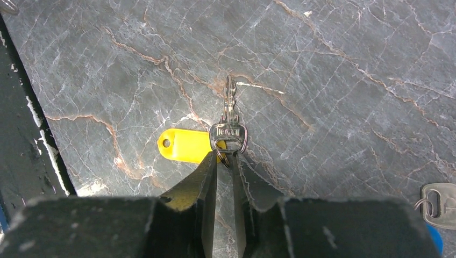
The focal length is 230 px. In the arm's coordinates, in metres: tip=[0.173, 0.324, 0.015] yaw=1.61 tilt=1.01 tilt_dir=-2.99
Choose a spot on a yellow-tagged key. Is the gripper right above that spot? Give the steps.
Yellow-tagged key: at (184, 145)
Where the gripper would land: (225, 155)
Offset right in the image ≈ -0.029 m
Offset up in the image ≈ 0.007 m
Image right, in the arm's axes = (cos(yaw), sin(yaw)) = (cos(1.61), sin(1.61)) = (-0.039, 0.999)
Image up, in the arm's axes = (-sin(yaw), cos(yaw)) = (-0.999, -0.039)
Move = offset right * image right + offset up * image up = -0.029 * (-0.039, 0.999) + 0.007 * (-0.999, -0.039) = (-0.006, -0.029) m
New position = tip + move = (0.173, 0.324) + (-0.006, -0.029) = (0.167, 0.295) m
Distance to move = sqrt((-0.006)^2 + (-0.029)^2) = 0.030 m
Lined up (within 0.02 m)? 0.030 >= 0.02, so no
